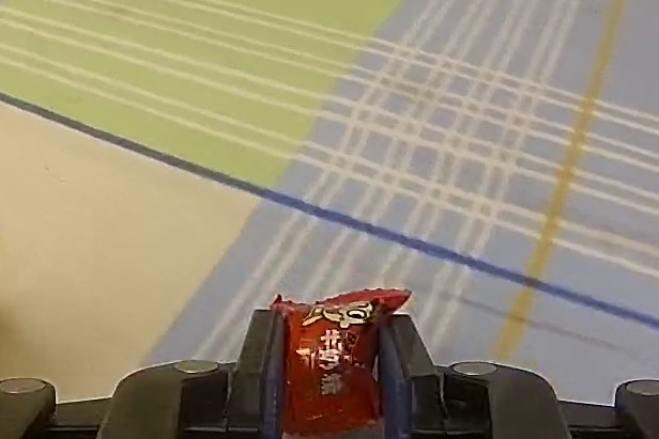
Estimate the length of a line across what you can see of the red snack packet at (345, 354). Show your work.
Actual span: about 2.3 cm
Opposite edges: (340, 295), (352, 429)
Apparent span = sqrt((352 - 340)^2 + (429 - 295)^2) = 135 px
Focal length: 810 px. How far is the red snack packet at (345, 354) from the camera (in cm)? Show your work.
Depth = focal length * actual span / apparent span = 810 * 2.3 / 135 = 13.8 cm
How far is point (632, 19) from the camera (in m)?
0.285
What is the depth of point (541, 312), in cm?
19.0
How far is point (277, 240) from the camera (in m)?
0.210
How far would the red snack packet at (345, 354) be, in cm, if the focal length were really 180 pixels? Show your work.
Depth = focal length * actual span / apparent span = 180 * 2.3 / 135 = 3.1 cm
